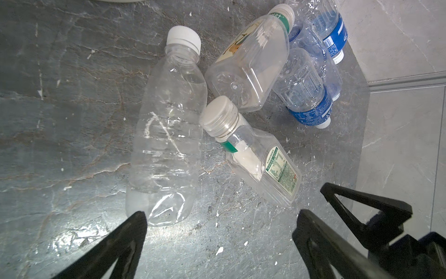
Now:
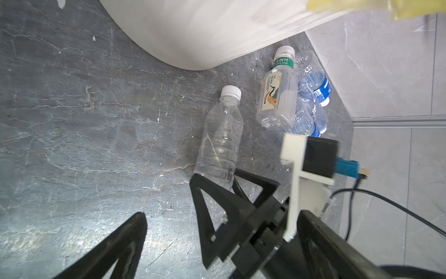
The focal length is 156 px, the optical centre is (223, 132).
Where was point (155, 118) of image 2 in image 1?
[32, 91]
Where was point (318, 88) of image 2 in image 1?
[329, 36]
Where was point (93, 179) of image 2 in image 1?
out of view
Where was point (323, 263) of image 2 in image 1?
on the gripper
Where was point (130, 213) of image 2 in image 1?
[8, 258]
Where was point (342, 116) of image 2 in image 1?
[357, 79]
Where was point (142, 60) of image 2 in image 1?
out of view
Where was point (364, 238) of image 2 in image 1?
hidden
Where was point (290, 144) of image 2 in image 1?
moved
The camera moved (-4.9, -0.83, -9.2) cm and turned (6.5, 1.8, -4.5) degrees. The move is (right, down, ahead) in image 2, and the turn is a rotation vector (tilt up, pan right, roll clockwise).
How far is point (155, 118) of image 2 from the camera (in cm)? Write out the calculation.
In image 1: (32, 91)
Lens distortion: small
Without the rotation = (32, 91) rotated by (-6.5, -1.8, 4.5) degrees = (28, 93)
Disparity in x = 28 - 155 = -127 px
Pixels from centre = 28 - 223 = -195 px
Depth = (focal length * move right - pixels from centre * move ahead) / disparity = (156 * (-4.9) - (-195) * (-9.2)) / (-127) = (-764.4 - 1794) / (-127) = -2558.4 / (-127) = 20.1 cm
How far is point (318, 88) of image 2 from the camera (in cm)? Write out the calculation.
In image 1: (329, 36)
Lens distortion: small, but non-square pixels can throw off triangulation
Estimated depth: about 37.5 cm
